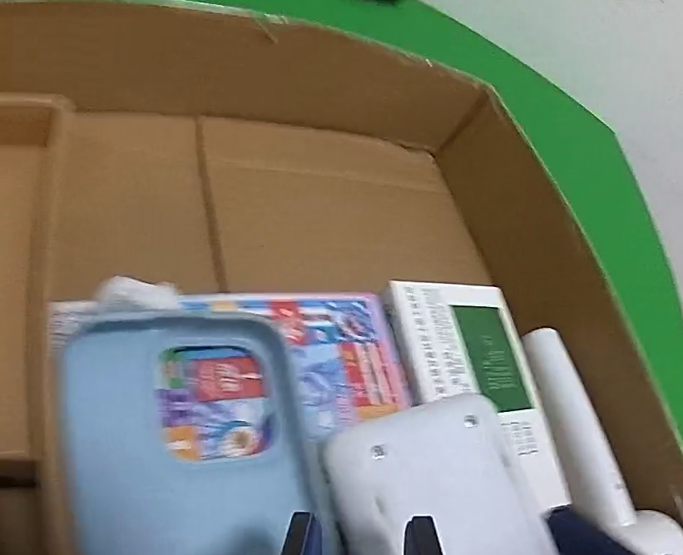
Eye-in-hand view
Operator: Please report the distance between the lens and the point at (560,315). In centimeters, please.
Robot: 26.7
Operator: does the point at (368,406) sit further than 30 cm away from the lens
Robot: nope
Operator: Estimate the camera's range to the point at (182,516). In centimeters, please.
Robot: 13.1
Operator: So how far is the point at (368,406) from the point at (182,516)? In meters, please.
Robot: 0.080
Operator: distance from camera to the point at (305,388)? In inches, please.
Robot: 6.9
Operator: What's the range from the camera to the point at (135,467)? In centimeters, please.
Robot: 13.3
